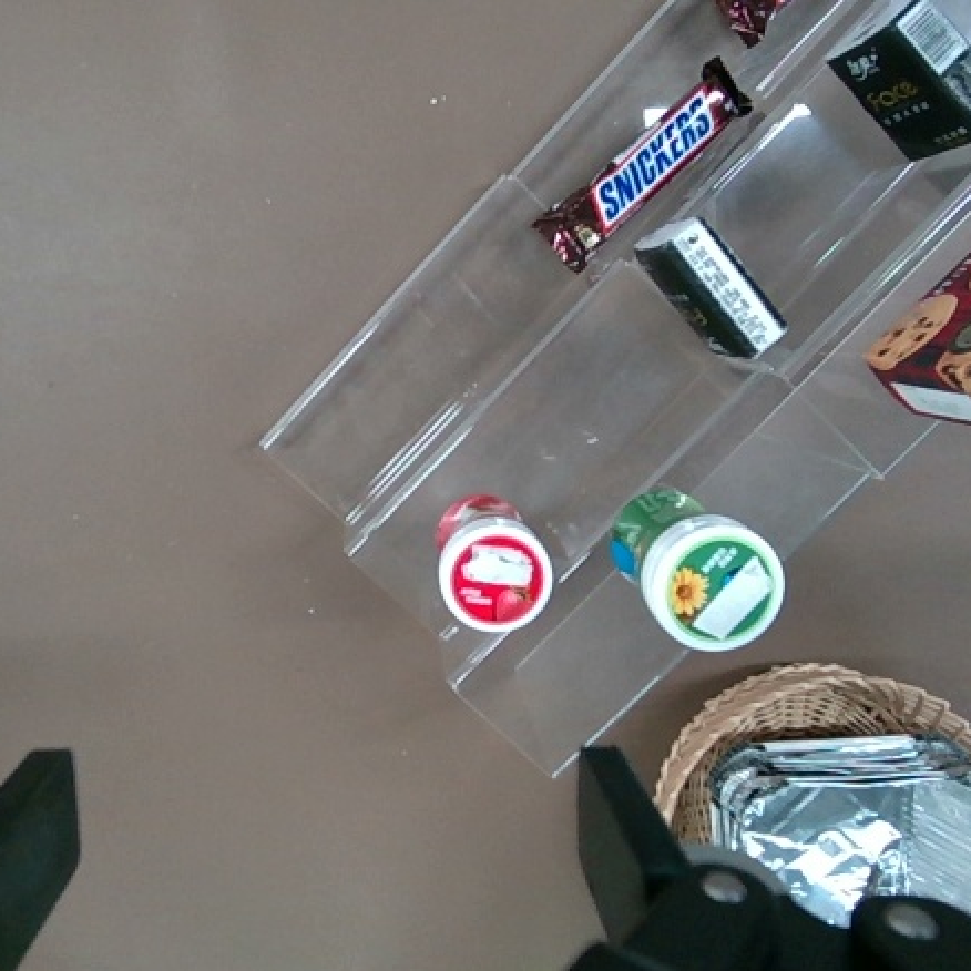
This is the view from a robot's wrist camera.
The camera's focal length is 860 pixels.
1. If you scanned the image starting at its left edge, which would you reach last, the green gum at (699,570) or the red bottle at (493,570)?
The green gum.
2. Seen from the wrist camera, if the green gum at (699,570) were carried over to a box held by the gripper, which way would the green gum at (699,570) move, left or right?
Left.
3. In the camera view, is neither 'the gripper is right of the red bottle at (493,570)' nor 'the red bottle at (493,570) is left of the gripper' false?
No.
